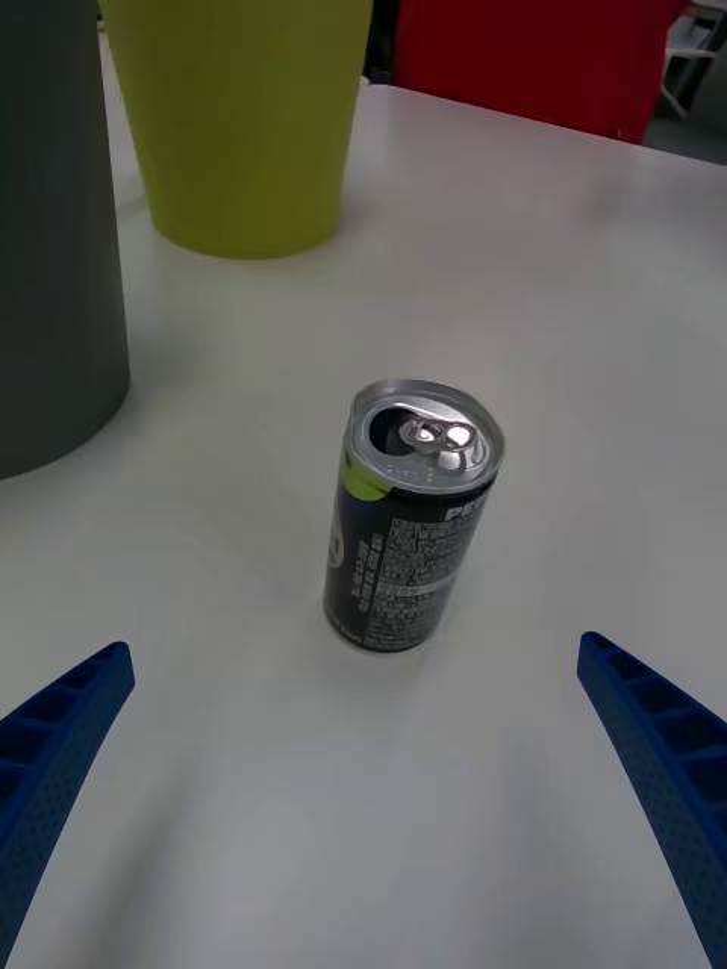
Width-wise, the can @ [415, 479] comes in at 4.7 centimeters.
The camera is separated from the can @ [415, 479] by 17.9 centimeters.
